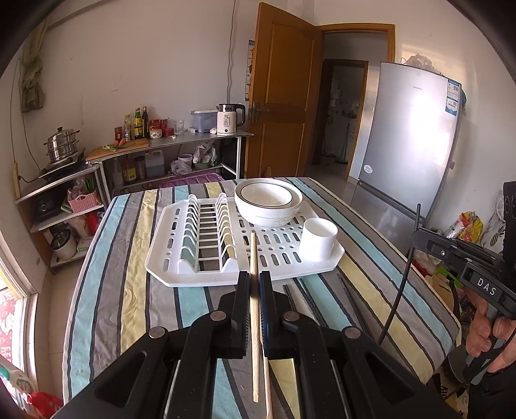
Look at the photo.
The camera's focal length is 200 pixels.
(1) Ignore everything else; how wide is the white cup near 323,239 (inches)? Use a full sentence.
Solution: A gripper closing on the white cup near 323,239 needs an opening of about 2.5 inches.
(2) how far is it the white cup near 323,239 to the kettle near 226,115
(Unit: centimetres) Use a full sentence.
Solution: Taking depth into account, the white cup near 323,239 and the kettle near 226,115 are 123.9 centimetres apart.
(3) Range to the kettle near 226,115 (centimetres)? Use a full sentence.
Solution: From the lens, the kettle near 226,115 is about 123.0 centimetres away.
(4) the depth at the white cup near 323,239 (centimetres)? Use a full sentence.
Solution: The depth of the white cup near 323,239 is 34.1 centimetres.
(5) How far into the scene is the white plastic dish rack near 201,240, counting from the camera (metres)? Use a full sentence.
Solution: The white plastic dish rack near 201,240 appears at a camera distance of 0.403 metres.
